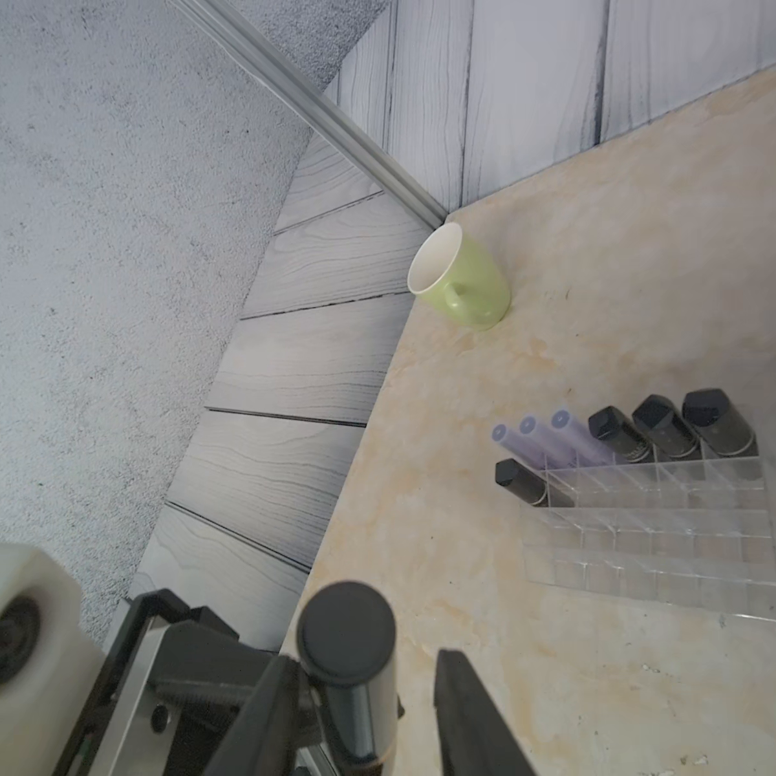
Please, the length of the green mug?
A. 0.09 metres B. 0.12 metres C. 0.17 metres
B. 0.12 metres
